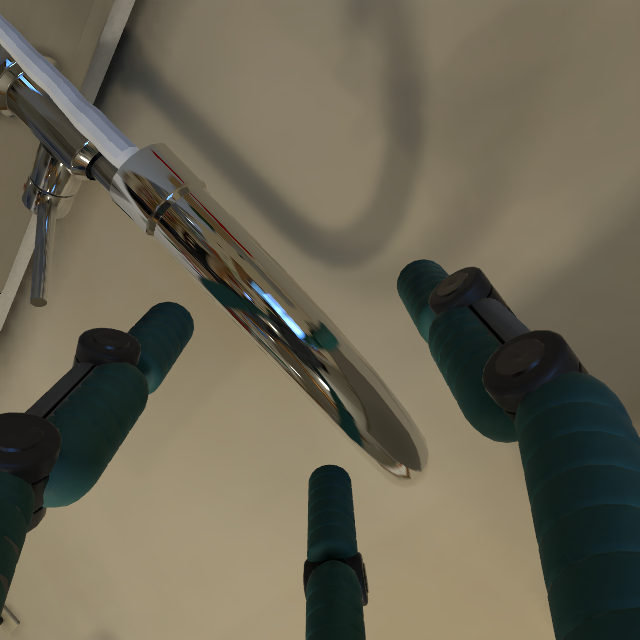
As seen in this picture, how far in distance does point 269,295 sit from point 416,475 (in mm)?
99

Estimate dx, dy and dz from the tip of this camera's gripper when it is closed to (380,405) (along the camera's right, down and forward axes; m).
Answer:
(0.024, 0.008, 0.004)

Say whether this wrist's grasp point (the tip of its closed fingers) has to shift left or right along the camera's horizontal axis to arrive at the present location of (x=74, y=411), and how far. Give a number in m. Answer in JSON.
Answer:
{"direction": "left", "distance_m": 0.045}

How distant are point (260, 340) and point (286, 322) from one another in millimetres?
11

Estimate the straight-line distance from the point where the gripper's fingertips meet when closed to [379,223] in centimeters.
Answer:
24.0

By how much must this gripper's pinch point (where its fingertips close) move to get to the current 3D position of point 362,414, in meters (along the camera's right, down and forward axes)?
(0.018, 0.010, 0.001)

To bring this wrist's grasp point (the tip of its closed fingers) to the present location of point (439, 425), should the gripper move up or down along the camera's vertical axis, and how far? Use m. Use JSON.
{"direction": "down", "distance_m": 0.065}

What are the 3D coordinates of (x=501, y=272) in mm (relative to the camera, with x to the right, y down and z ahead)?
(126, -33, 357)

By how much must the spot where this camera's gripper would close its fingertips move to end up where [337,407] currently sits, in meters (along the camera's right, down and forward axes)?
(0.010, 0.008, -0.001)

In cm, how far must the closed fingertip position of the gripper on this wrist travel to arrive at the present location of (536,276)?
24.2

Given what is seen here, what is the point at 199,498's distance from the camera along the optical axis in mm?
585

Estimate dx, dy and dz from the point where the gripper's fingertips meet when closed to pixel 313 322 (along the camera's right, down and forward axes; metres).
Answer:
(0.002, -0.020, -0.008)

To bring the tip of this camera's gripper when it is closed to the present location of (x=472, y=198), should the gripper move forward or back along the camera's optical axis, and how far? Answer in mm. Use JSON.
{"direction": "forward", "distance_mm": 183}

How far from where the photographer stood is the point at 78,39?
0.372 meters

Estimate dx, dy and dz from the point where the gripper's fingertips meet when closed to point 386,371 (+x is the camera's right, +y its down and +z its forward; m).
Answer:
(0.059, 0.022, 0.258)

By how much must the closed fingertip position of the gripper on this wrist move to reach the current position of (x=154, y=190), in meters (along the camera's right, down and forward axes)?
(-0.045, -0.059, -0.011)

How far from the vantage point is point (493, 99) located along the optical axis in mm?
323

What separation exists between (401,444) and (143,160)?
0.409 ft

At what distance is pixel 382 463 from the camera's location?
0.187 meters

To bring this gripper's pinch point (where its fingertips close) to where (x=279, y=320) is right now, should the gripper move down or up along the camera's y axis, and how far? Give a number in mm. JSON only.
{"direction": "up", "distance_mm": 20}
